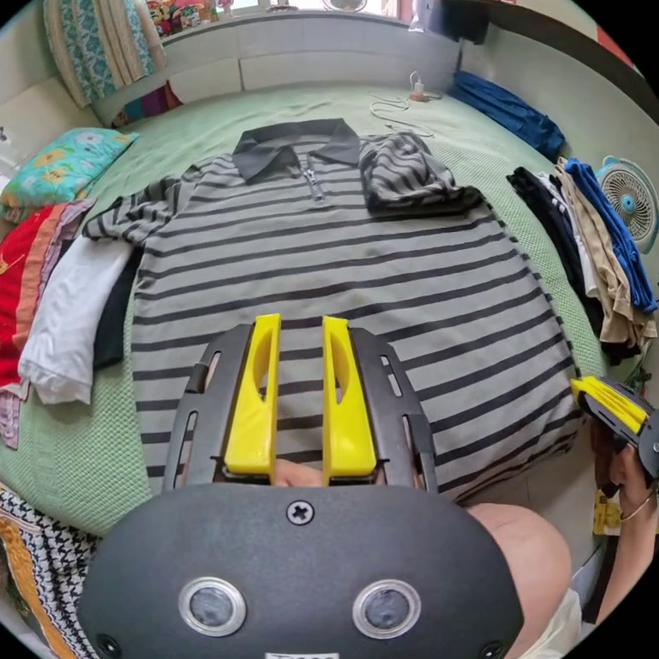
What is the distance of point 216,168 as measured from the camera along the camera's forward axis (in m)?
0.386

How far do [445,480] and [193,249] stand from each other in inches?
17.55

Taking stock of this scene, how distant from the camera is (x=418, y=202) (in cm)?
36.0

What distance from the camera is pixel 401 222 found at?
0.359 m

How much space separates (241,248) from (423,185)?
0.349m

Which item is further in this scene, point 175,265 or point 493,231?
point 493,231

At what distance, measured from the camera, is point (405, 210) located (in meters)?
0.364

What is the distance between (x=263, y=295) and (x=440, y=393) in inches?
9.54

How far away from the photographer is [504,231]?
356 mm

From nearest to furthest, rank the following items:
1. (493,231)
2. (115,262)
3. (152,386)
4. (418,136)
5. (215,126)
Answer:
(152,386) → (115,262) → (493,231) → (418,136) → (215,126)

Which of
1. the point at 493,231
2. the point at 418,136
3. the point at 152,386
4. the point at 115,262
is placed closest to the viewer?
the point at 152,386

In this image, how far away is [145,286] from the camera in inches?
10.94

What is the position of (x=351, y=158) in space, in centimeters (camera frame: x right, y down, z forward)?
(5.3, -35.2, 42.5)

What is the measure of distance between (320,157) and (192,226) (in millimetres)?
301

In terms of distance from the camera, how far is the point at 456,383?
0.255 m

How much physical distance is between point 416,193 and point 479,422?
0.351 m

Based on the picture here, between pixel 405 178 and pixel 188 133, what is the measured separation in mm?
785

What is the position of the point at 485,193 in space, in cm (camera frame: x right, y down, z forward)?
(35.7, -30.0, 42.6)

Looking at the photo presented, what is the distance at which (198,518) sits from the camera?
3.9 cm

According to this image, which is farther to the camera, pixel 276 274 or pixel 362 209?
pixel 362 209

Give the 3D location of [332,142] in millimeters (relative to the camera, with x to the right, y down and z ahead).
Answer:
(17, -427, 453)

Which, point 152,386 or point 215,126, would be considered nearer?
point 152,386

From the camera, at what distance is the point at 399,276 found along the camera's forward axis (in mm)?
315
